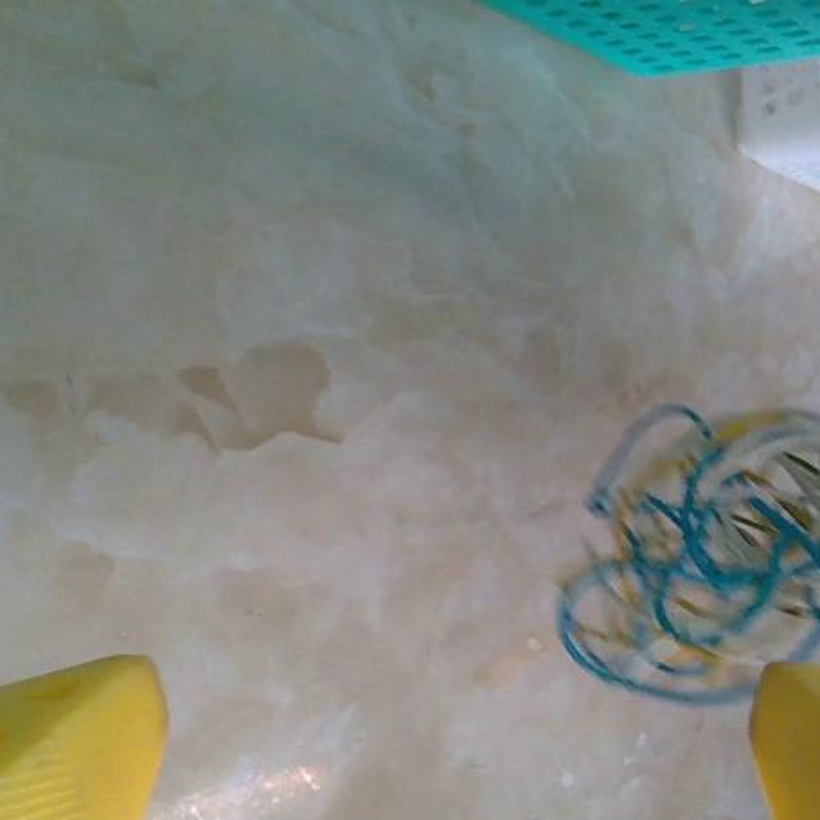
Query: Which sideways direction should the gripper take to line up with the teal basket near (669, 36)? Return JSON.
Result: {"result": "right"}
Query: Would a 39 cm forward shift leave the gripper's fingertips short of the teal basket near (669, 36)? Return JSON.
Result: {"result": false}
